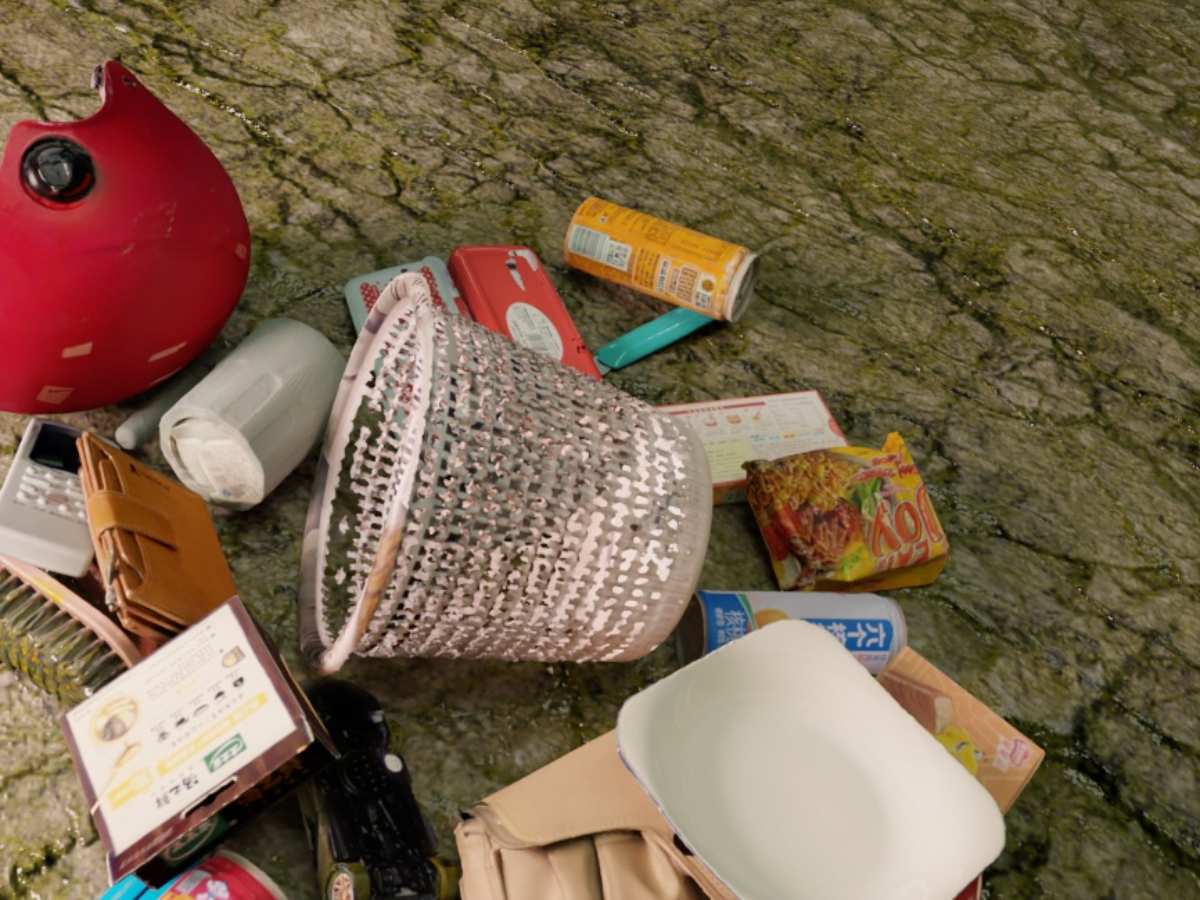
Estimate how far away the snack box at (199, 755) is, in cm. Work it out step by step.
Edge pixels: (96, 832), (302, 690)
Actual size ≈ 12.5 cm
Size in pixels = √((302 - 96)² + (832 - 690)²) = 250 px
Focal length ≈ 1270 px
Distance from the camera = focal length × actual size / size in pixels = 1270 × 12.5 / 250 = 63.5 cm
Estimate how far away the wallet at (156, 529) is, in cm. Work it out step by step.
Edge pixels: (84, 431), (159, 646)
Actual size ≈ 12.8 cm
Size in pixels = √((159 - 84)² + (646 - 431)²) = 228 px
Distance from the camera = focal length × actual size / size in pixels = 1270 × 12.8 / 228 = 71.3 cm
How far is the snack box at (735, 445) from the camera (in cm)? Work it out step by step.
Edge pixels: (714, 498), (842, 431)
Actual size ≈ 10.3 cm
Size in pixels = √((842 - 714)² + (498 - 431)²) = 144 px
Distance from the camera = focal length × actual size / size in pixels = 1270 × 10.3 / 144 = 90.8 cm
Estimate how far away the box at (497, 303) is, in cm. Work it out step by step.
Edge pixels: (343, 291), (582, 337)
Actual size ≈ 17.5 cm
Size in pixels = √((582 - 343)² + (337 - 291)²) = 243 px
Distance from the camera = focal length × actual size / size in pixels = 1270 × 17.5 / 243 = 91.5 cm
